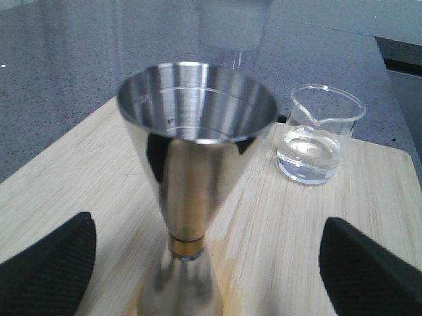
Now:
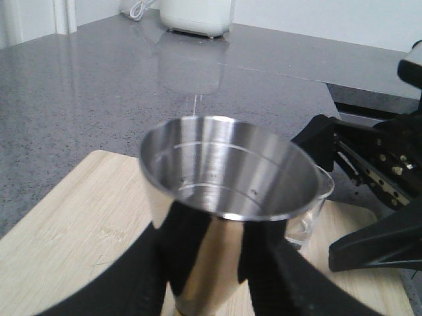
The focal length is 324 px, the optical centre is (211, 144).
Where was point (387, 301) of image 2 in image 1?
[410, 230]
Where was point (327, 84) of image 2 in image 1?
[376, 38]
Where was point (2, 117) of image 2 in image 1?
[50, 55]
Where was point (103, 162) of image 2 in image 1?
hidden
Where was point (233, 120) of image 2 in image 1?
moved
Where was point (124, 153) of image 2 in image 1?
hidden
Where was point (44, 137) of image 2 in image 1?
[87, 74]
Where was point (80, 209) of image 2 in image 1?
[116, 130]
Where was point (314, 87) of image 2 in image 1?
[361, 40]
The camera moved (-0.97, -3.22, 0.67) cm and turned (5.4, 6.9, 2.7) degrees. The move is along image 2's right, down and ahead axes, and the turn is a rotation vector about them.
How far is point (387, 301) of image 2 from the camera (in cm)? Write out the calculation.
Same point in image 1: (410, 230)
Lens distortion: small
Without the rotation = (410, 230) rotated by (-5.4, -6.9, -2.7) degrees = (369, 249)
Shift in y = 249 - 301 = -52 px
Pixels from centre = 249 - 144 = 105 px
Depth = (focal length × move down - pixels from centre × move ahead) / shift = (324 × (-3.22) - 105 × 0.67) / (-52) = (-1043.28 - 70.35) / (-52) = -1113.63 / (-52) = 21.4 cm
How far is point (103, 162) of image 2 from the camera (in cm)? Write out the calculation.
Same point in image 1: hidden, so can't triangulate
Depth ≈ 31.1 cm
